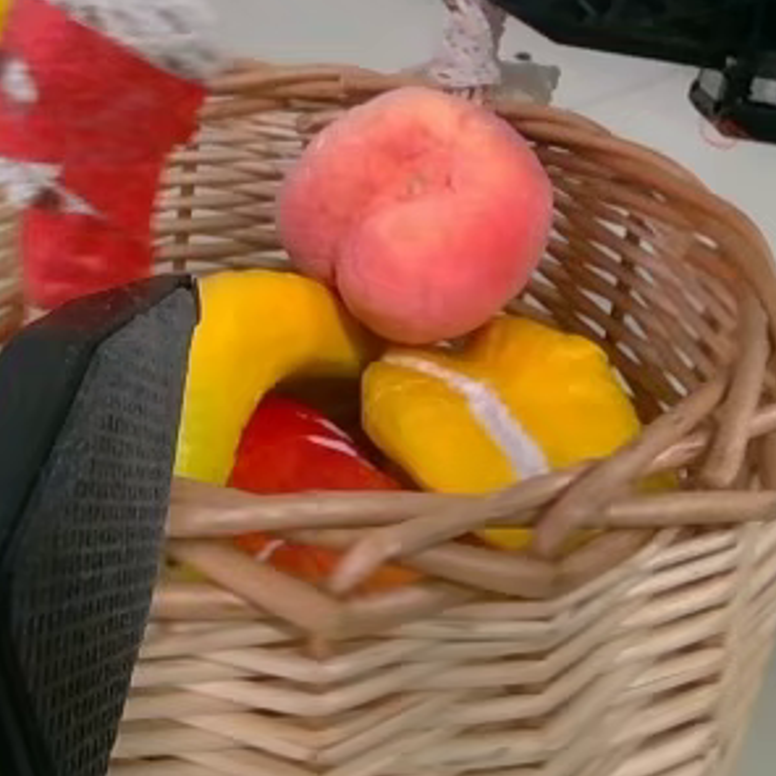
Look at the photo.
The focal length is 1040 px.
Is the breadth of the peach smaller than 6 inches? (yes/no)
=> Yes
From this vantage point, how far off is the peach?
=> 9.3 inches
